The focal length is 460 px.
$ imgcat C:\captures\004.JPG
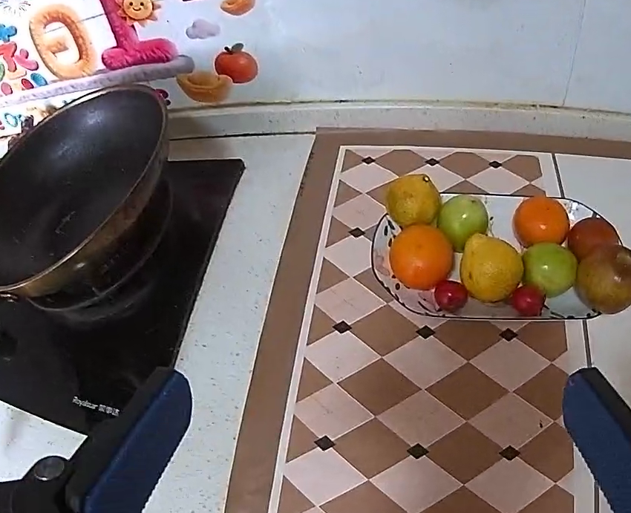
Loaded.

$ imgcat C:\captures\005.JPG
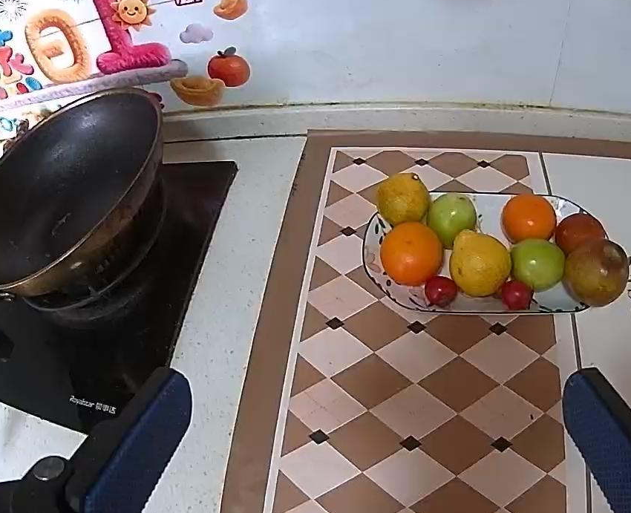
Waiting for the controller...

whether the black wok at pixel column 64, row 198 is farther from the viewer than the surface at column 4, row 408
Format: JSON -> {"estimate": true}
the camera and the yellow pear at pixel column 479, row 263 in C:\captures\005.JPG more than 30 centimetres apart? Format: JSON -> {"estimate": true}
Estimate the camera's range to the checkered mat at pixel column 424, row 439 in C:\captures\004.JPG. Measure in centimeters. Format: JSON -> {"estimate_cm": 37.6}
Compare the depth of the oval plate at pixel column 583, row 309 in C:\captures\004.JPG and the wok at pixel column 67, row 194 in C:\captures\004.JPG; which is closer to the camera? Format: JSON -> {"estimate": "oval plate"}
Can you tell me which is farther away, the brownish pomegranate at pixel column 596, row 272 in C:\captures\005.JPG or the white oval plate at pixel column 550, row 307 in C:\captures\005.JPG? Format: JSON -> {"estimate": "white oval plate"}
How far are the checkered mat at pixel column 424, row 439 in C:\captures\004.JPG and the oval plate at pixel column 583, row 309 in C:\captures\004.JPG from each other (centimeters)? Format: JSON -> {"estimate_cm": 20.2}
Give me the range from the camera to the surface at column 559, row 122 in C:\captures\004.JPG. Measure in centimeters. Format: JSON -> {"estimate_cm": 53.7}
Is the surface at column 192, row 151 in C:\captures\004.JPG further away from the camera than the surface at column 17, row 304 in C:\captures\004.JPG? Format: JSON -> {"estimate": true}
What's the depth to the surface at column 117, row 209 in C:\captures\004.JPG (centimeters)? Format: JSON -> {"estimate_cm": 38.9}
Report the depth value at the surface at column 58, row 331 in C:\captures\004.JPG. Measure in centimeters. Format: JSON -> {"estimate_cm": 51.1}
